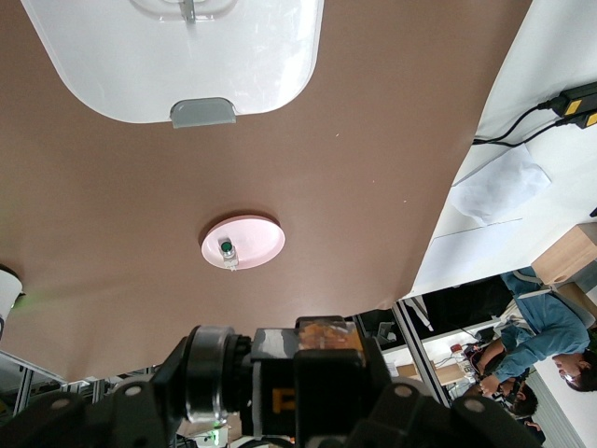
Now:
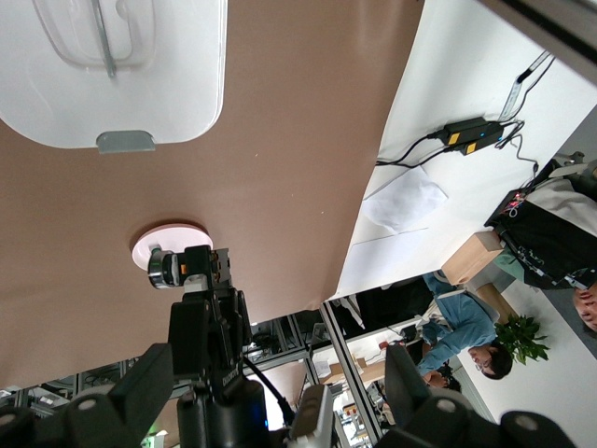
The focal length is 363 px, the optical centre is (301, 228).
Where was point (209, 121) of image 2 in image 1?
[299, 84]
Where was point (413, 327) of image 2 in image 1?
[491, 329]
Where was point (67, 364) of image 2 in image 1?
[139, 358]
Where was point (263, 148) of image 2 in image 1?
[345, 127]
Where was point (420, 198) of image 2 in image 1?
[518, 183]
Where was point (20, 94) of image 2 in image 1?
[87, 56]
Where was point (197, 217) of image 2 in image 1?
[269, 208]
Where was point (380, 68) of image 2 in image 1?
[491, 20]
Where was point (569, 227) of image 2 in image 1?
out of view
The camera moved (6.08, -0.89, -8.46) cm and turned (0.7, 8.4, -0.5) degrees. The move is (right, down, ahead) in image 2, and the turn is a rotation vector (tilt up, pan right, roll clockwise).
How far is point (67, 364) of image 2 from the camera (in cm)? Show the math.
Same point in image 1: (139, 358)
Lens distortion: small
With the camera's turn undone = (139, 358) rotated by (-0.7, -8.4, 0.5) degrees = (68, 372)
Shift in y = 372 - 364 = 8 px, too small to triangulate
Estimated depth ≈ 114.8 cm
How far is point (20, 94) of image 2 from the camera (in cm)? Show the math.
Same point in image 1: (87, 56)
Lens distortion: small
With the camera's turn undone = (87, 56) rotated by (-0.7, -8.4, 0.5) degrees = (11, 41)
Shift in y = 41 - 94 = -53 px
Pixels from centre = 41 - 228 = -187 px
Depth = (focal length · move down - pixels from centre · move ahead) / shift = (363 · (-0.89) - (-187) · (-8.46)) / (-53) = (-323.07 - 1582.02) / (-53) = -1905.09 / (-53) = 35.9 cm
